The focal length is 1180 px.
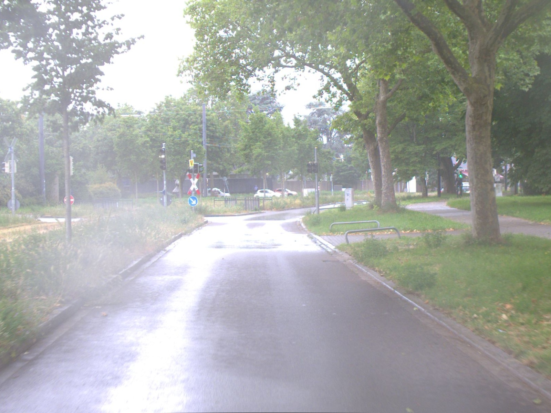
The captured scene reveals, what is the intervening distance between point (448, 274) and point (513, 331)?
691 centimetres

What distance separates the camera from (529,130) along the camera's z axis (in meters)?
54.7

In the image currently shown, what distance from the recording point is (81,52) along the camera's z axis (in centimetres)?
1977

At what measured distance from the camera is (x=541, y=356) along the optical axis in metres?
10.00

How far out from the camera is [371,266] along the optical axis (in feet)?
74.5

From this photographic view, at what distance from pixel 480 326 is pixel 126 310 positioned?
4.38 metres

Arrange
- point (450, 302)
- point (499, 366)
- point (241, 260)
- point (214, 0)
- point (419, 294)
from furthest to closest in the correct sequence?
point (214, 0) → point (241, 260) → point (419, 294) → point (450, 302) → point (499, 366)

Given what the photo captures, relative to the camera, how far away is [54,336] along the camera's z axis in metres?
11.9

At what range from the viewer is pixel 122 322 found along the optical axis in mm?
13251

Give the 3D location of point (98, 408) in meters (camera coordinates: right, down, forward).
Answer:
(-1.23, 1.39, 8.16)

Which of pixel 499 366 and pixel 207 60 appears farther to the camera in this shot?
pixel 207 60

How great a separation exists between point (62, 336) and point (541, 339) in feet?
15.7

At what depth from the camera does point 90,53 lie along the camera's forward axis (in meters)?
20.4

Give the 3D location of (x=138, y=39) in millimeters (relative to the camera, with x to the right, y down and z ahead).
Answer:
(-2427, -2947, 20940)

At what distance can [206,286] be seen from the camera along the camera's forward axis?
17.8m

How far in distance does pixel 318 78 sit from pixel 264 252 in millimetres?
29708

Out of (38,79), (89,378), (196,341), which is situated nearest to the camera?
(89,378)

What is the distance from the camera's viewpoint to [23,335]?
33.7 feet

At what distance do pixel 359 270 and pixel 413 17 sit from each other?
6460mm

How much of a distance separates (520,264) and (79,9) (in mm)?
8347

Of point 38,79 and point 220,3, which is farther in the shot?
point 220,3

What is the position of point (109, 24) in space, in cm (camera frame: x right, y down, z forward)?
(-290, -316, 2055)

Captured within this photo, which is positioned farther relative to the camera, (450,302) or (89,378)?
(450,302)
